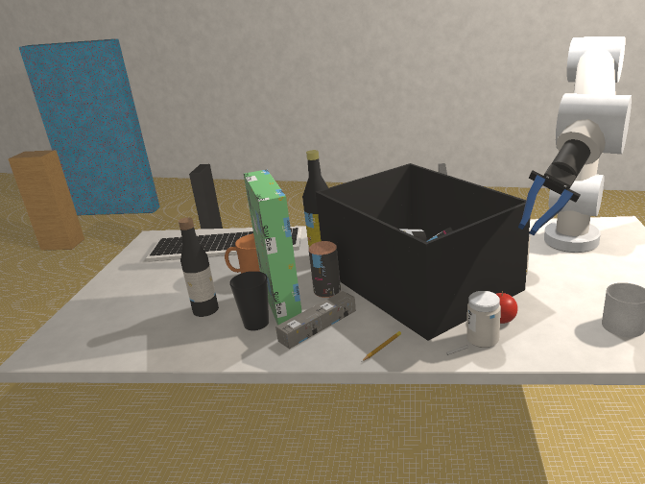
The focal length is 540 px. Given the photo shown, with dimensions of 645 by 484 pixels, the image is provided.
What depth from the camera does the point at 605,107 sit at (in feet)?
3.105

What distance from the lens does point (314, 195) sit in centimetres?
136.5

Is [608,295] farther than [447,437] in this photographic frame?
No

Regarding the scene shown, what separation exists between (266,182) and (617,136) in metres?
0.685

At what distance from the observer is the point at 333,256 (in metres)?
1.257

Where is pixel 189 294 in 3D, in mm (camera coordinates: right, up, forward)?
(-303, -120, 1265)

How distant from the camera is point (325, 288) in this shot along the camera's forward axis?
1281 millimetres

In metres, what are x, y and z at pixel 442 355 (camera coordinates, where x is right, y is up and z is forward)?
(0.236, -0.223, 1.053)

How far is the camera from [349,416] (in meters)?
1.807

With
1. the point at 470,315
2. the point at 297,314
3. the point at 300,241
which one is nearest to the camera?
the point at 470,315

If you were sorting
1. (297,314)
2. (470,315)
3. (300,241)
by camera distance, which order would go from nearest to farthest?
(470,315)
(297,314)
(300,241)

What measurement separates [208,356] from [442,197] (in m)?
0.686

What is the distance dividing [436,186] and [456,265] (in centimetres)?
36.2

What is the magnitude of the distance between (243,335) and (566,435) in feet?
3.566

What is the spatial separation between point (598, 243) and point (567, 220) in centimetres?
10.5

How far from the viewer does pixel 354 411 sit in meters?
1.824

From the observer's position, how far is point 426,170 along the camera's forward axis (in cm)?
139.5

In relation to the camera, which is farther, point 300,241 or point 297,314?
point 300,241

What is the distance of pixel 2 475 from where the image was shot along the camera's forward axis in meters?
1.753

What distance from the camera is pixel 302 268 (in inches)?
56.88

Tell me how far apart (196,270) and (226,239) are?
1.311ft

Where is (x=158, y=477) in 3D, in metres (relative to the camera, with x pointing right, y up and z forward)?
(-0.491, -0.708, 1.670)
